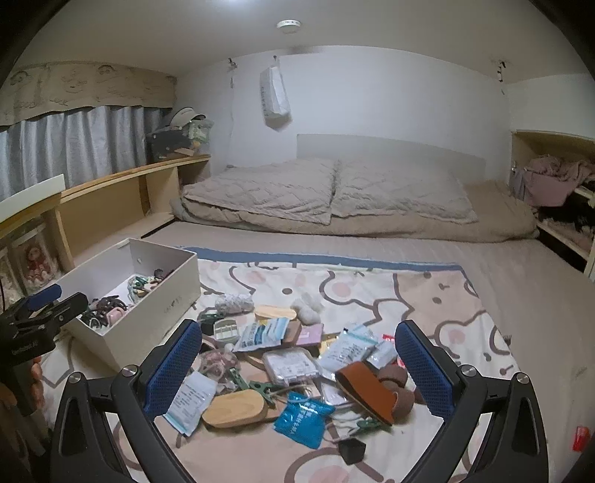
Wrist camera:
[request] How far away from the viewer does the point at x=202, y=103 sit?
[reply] about 112.1 cm
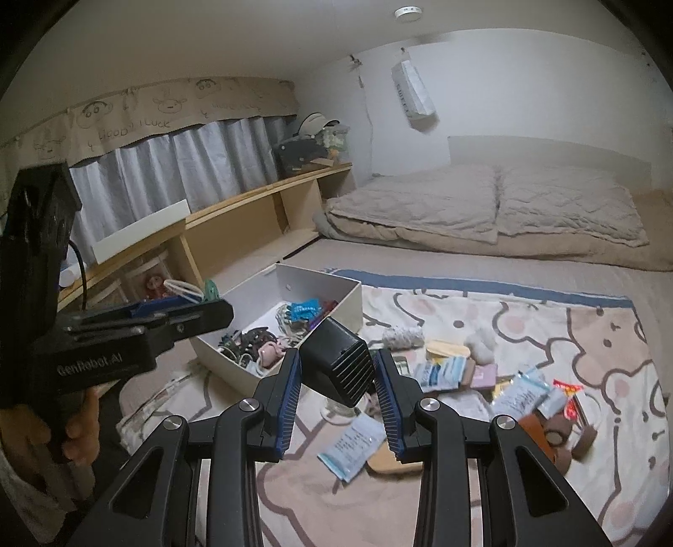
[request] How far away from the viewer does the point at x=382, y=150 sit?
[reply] about 120.9 cm
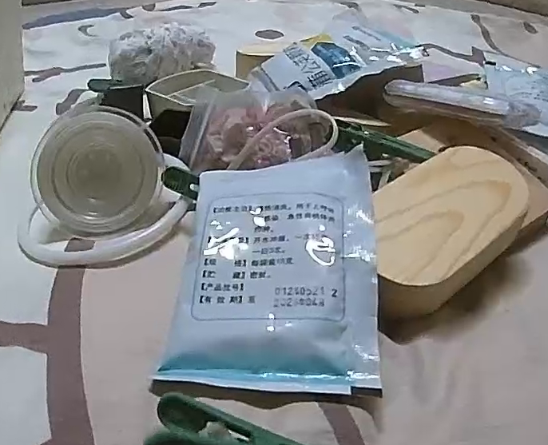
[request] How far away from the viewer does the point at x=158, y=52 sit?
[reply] about 32.7 cm
